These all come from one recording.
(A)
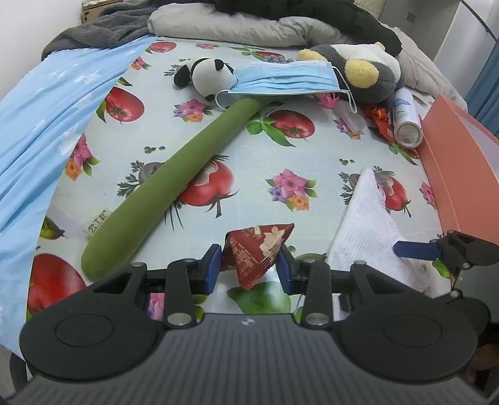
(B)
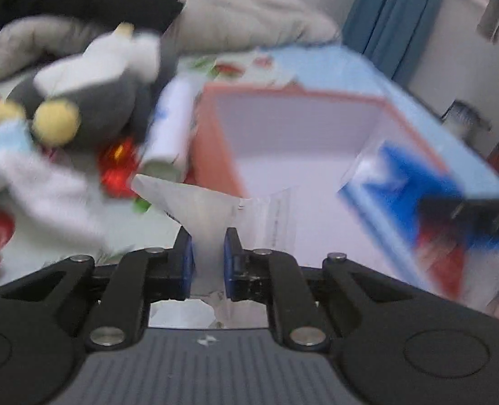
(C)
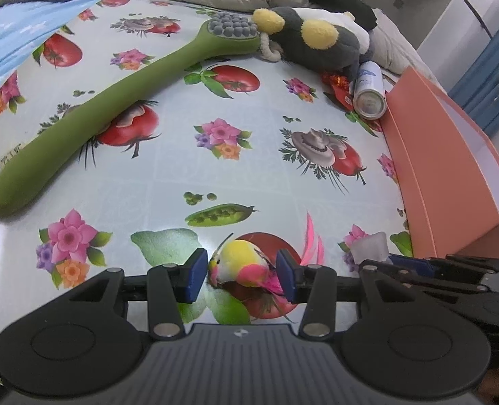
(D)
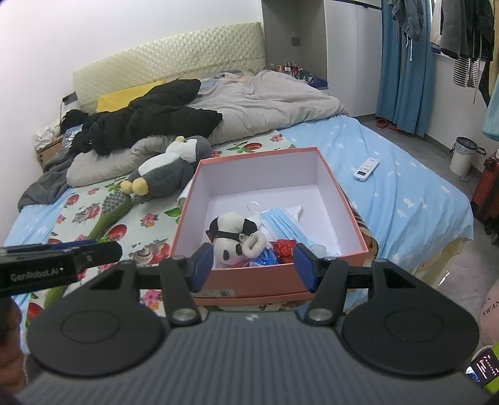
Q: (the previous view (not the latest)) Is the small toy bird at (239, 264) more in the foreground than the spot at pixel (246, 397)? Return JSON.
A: {"value": false}
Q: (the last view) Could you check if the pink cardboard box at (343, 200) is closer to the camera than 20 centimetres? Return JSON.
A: {"value": false}
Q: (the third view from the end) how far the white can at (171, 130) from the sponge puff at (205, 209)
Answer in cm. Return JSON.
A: {"value_cm": 29.2}
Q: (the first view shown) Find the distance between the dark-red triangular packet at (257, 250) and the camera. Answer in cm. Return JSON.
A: {"value_cm": 14.0}
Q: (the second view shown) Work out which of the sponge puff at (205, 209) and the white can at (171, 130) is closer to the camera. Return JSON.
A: {"value": "sponge puff"}
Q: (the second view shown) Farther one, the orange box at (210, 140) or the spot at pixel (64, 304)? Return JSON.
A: {"value": "orange box at (210, 140)"}
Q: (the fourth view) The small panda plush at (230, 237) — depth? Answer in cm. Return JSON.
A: {"value_cm": 44.0}
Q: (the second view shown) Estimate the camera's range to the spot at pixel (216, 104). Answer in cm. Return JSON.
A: {"value_cm": 42.2}
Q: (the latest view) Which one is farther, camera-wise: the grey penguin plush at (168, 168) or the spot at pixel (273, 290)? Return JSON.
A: {"value": "grey penguin plush at (168, 168)"}
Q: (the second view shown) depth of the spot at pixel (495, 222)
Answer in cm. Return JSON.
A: {"value_cm": 14.9}
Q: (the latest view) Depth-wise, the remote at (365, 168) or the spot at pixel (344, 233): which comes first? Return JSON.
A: {"value": "spot at pixel (344, 233)"}
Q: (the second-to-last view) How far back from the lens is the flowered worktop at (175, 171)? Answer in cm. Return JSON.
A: {"value_cm": 20.8}
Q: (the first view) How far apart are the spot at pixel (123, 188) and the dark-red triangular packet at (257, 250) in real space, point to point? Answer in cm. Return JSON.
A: {"value_cm": 16.5}
